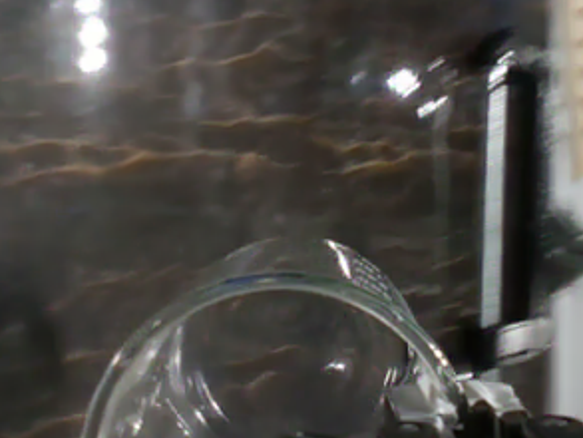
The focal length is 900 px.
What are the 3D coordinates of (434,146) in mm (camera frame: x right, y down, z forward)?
(115, -58, 718)

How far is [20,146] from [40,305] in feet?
0.271

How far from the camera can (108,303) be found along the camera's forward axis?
1.632 ft

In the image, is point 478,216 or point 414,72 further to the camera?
point 478,216

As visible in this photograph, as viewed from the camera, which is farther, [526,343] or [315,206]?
[526,343]

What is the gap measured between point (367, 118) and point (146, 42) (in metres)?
0.203

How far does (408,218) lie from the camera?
0.697 meters

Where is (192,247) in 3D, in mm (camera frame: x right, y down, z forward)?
(-60, 17, 539)

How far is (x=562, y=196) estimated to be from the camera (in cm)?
87.7

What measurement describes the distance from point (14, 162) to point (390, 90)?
316mm

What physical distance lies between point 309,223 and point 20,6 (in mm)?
246

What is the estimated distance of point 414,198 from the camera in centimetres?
70.3

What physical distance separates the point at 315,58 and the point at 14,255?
0.836 ft

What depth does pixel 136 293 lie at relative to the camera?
1.676 feet

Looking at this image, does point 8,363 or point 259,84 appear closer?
point 8,363

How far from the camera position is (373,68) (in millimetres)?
658

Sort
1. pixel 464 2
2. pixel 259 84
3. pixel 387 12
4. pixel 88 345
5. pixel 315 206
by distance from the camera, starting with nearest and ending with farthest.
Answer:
pixel 88 345, pixel 259 84, pixel 315 206, pixel 387 12, pixel 464 2

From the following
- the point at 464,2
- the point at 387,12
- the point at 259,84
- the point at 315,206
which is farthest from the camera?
the point at 464,2

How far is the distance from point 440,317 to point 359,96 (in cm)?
20.3

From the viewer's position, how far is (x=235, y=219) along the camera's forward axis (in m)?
0.564

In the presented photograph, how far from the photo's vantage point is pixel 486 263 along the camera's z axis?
29.35 inches

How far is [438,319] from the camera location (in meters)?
0.732

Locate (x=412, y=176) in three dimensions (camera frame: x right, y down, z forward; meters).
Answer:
(0.095, -0.033, 0.699)
